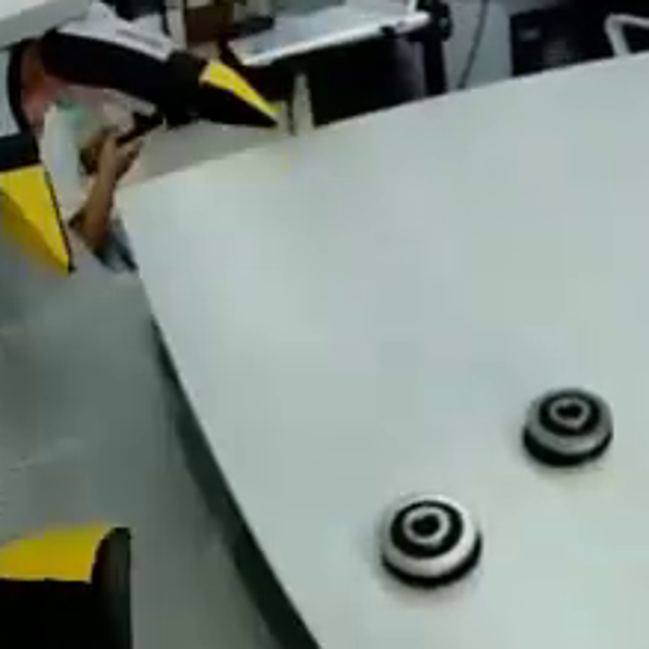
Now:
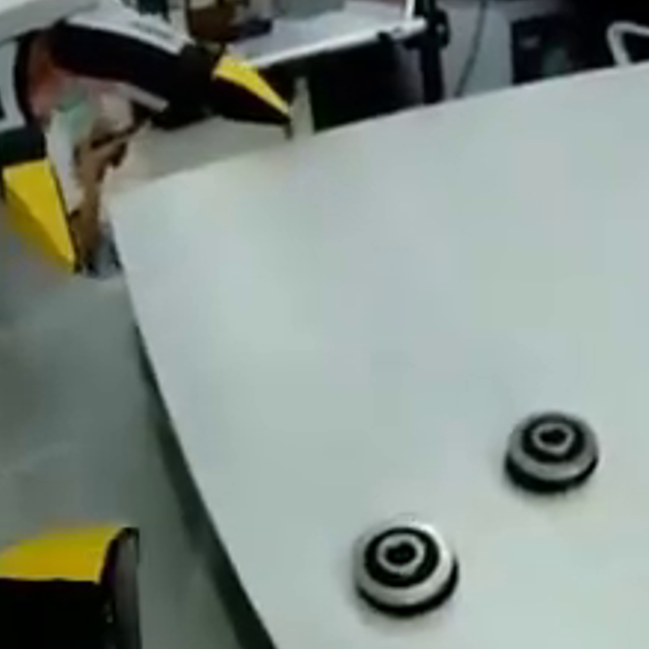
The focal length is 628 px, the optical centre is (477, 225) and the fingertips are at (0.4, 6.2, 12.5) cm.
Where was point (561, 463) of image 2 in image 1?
[577, 437]
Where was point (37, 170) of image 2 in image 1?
[30, 175]
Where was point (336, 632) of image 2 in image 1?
[361, 603]
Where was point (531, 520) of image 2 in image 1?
[548, 493]
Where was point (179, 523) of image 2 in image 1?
[198, 506]
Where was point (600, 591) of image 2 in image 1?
[617, 562]
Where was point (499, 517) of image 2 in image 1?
[516, 491]
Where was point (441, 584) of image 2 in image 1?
[465, 555]
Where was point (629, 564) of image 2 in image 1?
[644, 536]
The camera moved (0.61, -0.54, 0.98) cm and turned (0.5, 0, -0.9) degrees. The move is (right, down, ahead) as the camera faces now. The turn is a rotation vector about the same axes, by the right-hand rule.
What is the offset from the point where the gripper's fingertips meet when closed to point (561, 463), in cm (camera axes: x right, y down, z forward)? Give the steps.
In image 1: (577, 437)
Lens distortion: too large to triangulate
Depth: about 26.9 cm
Right of the camera: about 3.8 cm
Down from the camera: about 10.8 cm
Offset = (right, down, depth) - fingertips = (3.8, 10.8, 26.9) - (0.4, 6.2, 12.5) = (3.4, 4.6, 14.4) cm
Between the fingers? no
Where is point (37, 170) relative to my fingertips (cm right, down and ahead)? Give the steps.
In image 1: (30, 175)
Lens distortion: too large to triangulate
Depth: about 23.4 cm
Right of the camera: about -20.0 cm
Down from the camera: about -2.5 cm
Offset = (right, down, depth) - fingertips = (-20.0, -2.5, 23.4) - (0.4, 6.2, 12.5) = (-20.4, -8.7, 10.9) cm
Between the fingers? no
